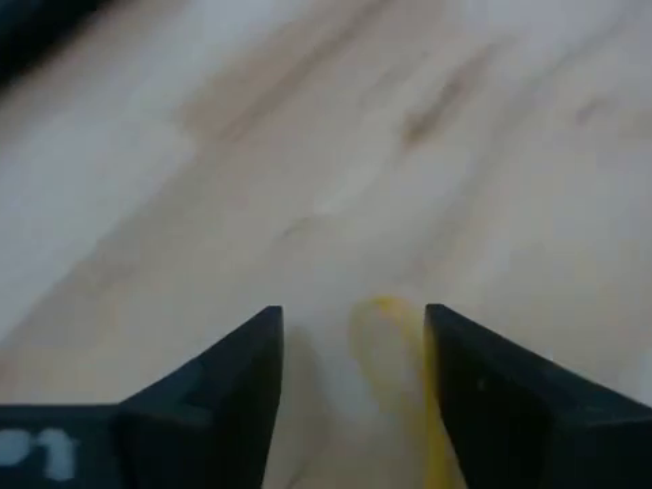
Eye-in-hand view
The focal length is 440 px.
measured depth of the spot at pixel (637, 443) = 46 millimetres.
camera-to-spot at pixel (232, 49) distance = 157 millimetres.
deeper object, the spot at pixel (507, 317) vs the spot at pixel (185, 378) = The spot at pixel (507, 317).
distance camera to the spot at pixel (363, 49) = 145 millimetres.
the spot at pixel (429, 230) camera distance = 117 millimetres.
the spot at pixel (637, 443) distance from the spot at pixel (363, 49) = 132 millimetres.
sensor-to-spot at pixel (19, 174) distance = 155 millimetres.
